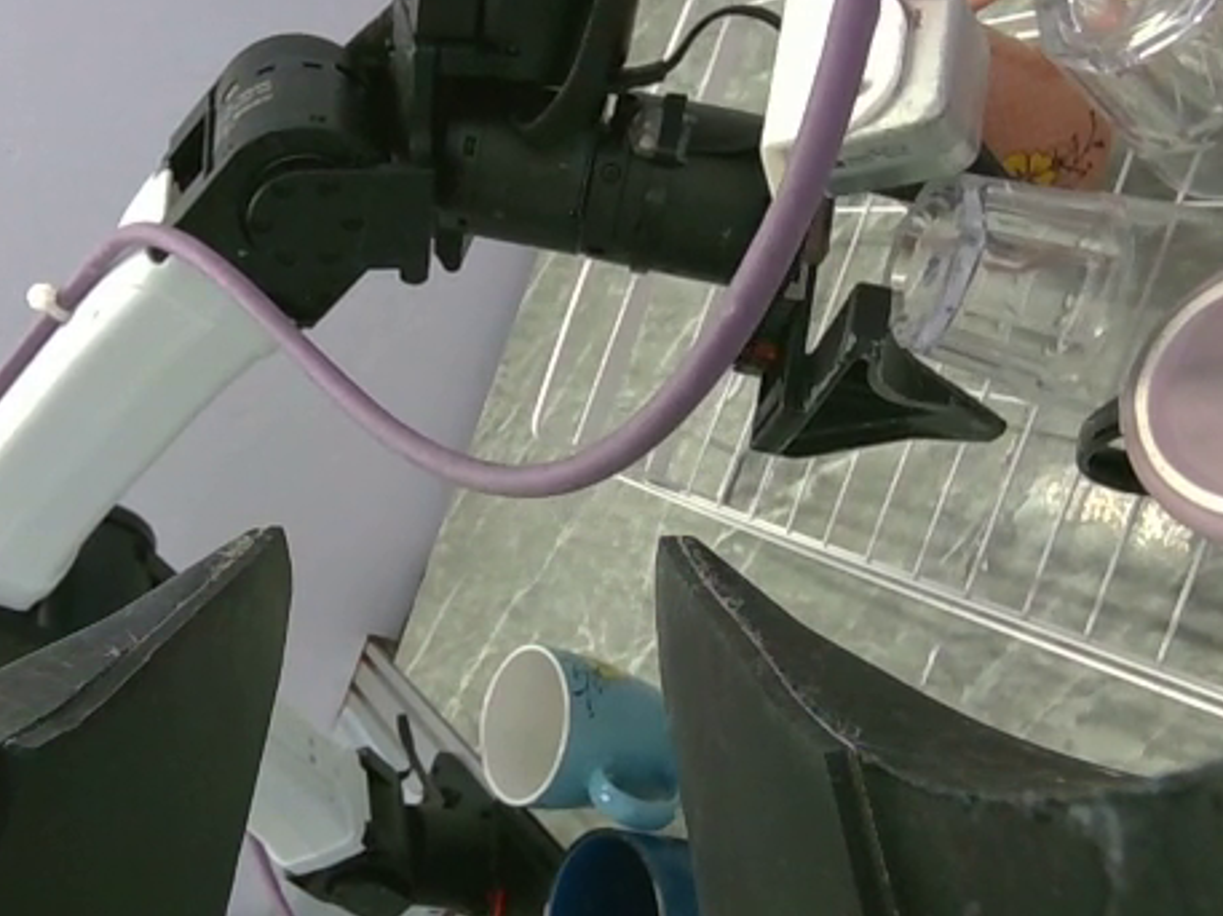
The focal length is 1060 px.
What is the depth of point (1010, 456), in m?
0.475
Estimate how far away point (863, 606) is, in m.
0.521
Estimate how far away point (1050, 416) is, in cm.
46.4
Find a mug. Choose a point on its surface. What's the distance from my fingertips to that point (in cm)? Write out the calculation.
Where the fingertips would meet: pixel (466, 554), depth ≈ 14.9 cm
Mug: pixel (571, 729), depth ≈ 52.2 cm
Ahead = object depth − fingertip depth = 52.2 − 14.9 = 37.3 cm
Right of the fingertips ≈ 3.9 cm
Down from the fingertips ≈ 13.4 cm
Distance = √(ahead² + right² + down²) = √(37.3² + 3.9² + 13.4²) = 39.8 cm
